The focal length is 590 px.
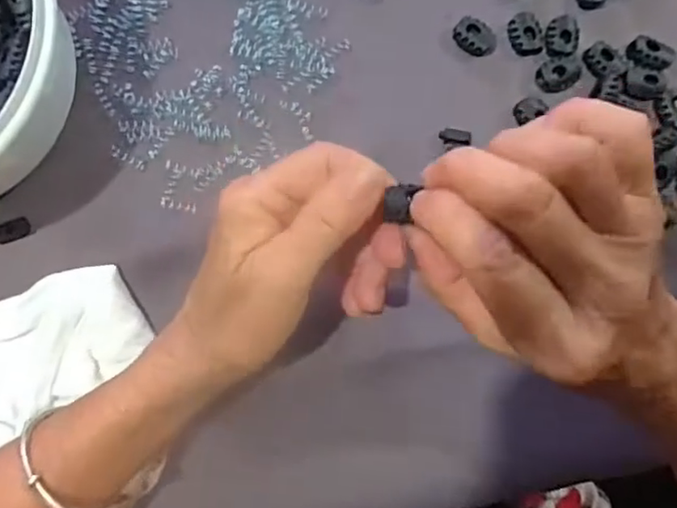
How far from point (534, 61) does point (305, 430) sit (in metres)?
0.227

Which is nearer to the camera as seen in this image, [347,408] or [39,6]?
[39,6]

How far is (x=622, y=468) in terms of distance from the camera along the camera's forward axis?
0.312 metres

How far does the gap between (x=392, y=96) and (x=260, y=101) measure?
72 mm

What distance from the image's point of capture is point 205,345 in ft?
0.753

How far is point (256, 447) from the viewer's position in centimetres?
29.9

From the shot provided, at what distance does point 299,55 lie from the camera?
12.02 inches

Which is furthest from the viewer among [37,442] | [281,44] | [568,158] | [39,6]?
[281,44]

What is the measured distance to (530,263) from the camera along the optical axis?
0.197 metres

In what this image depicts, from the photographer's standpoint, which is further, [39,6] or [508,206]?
[39,6]

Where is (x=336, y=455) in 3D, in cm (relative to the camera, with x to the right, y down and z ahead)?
(-0.3, 9.8, 30.6)

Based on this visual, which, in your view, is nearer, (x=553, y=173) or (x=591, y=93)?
(x=553, y=173)

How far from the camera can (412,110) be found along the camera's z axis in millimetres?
315

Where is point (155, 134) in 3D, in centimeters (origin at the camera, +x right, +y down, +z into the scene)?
(-9.7, -6.3, 29.7)

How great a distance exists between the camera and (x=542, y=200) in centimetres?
19.2

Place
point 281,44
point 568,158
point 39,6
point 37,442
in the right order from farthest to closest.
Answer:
point 281,44 > point 37,442 > point 39,6 > point 568,158

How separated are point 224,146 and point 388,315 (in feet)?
0.401

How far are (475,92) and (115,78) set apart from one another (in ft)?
0.633

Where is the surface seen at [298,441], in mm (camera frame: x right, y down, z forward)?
(-22, 91, 303)

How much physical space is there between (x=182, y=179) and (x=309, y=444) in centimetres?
14.7

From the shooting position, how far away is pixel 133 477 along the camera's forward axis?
10.25 inches

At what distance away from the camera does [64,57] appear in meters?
0.278

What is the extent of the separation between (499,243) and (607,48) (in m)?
0.186
